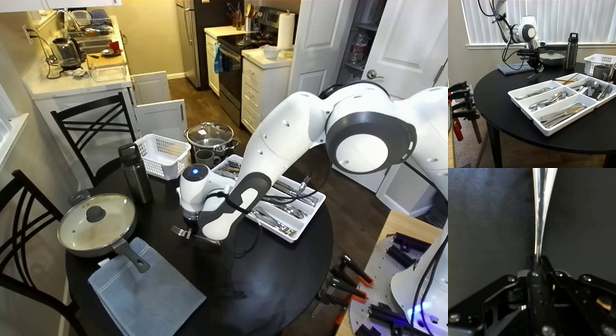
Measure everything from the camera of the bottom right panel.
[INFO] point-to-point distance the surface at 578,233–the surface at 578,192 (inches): 1.6
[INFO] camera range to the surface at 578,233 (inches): 7.2
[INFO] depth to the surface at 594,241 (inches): 7.5
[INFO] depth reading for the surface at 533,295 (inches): 3.8
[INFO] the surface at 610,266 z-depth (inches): 8.1
